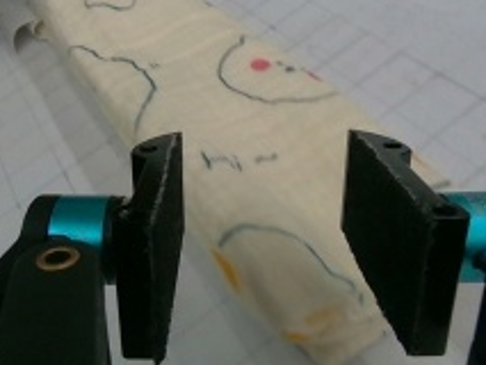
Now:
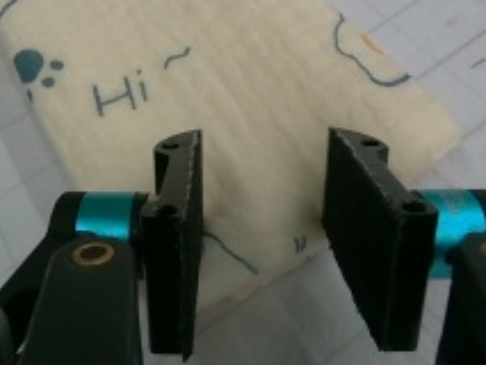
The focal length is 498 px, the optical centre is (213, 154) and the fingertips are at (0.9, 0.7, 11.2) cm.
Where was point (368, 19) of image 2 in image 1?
[417, 138]
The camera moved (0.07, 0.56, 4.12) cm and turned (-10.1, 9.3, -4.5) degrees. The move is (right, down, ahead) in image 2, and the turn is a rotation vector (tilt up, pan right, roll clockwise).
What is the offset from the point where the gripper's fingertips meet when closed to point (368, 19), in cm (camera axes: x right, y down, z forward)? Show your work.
Match in image 1: (417, 138)
Lens distortion: small
Without the rotation = (417, 138) rotated by (10.1, -9.3, 4.5) degrees = (334, 64)
Parallax in y = 64 - 19 = 45 px
Pixels from centre = 64 - 154 = -90 px
Depth = (focal length × move down - pixels from centre × move ahead) / parallax = (498 × 0.56 - (-90) × 4.12) / 45 = (278.88 - (-370.8)) / 45 = 649.68 / 45 = 14.4 cm
Right of the camera = (x - centre x) × depth / focal length = (368 - 213) × 14.4 / 498 = 4.5 cm
Down from the camera = (y - centre y) × depth / focal length = (19 - 154) × 14.4 / 498 = -3.9 cm
From the fingertips = (right, down, depth) - fingertips = (4.5, -3.9, 14.4) - (0.9, 0.7, 11.2) = (3.6, -4.6, 3.2) cm
Between the fingers? no
